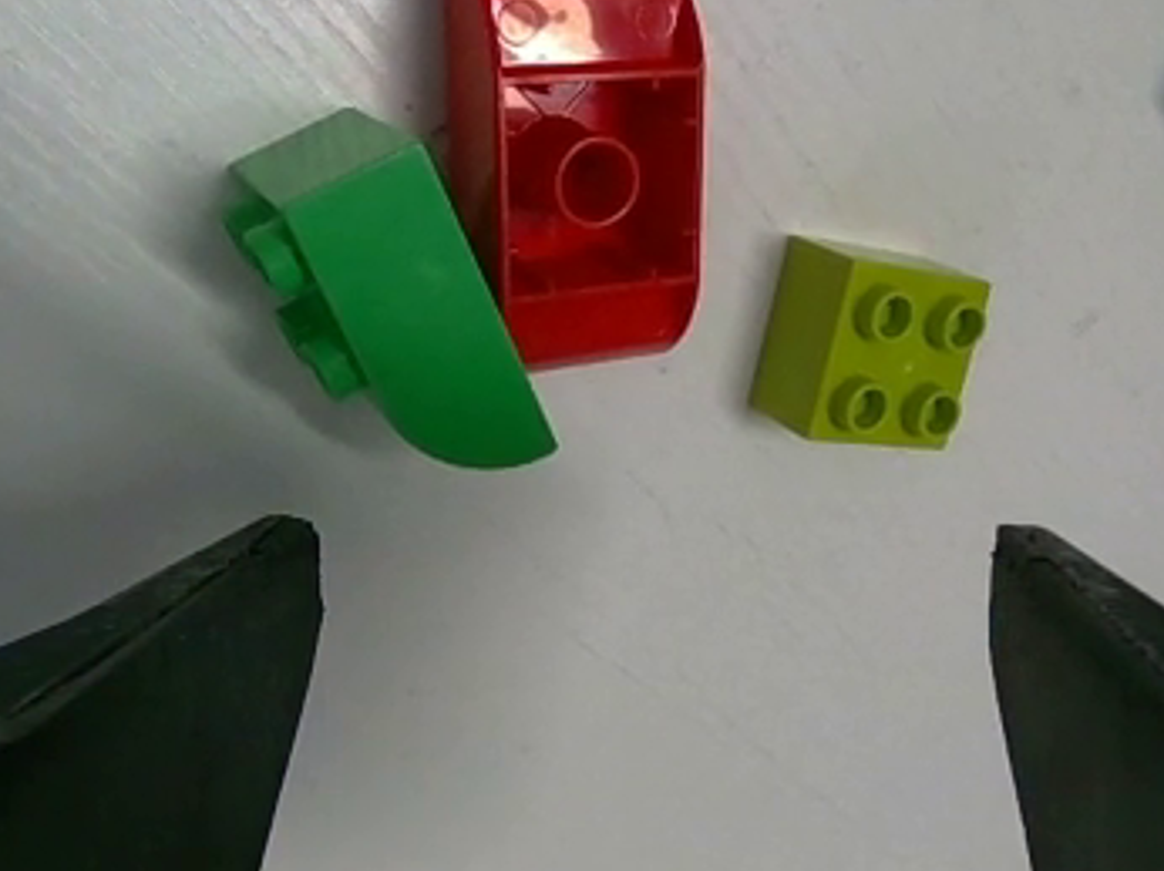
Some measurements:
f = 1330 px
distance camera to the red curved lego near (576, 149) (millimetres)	182
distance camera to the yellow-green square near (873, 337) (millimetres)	217
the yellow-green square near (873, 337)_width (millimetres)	37
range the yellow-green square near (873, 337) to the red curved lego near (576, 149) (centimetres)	6.2
